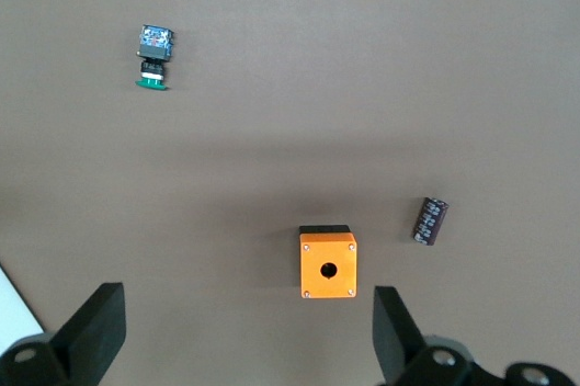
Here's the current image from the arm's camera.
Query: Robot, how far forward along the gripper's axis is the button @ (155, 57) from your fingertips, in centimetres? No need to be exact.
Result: About 39 centimetres along the axis.
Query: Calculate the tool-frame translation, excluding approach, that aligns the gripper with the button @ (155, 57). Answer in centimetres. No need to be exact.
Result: Move the gripper 15 centimetres to the left and 12 centimetres up.
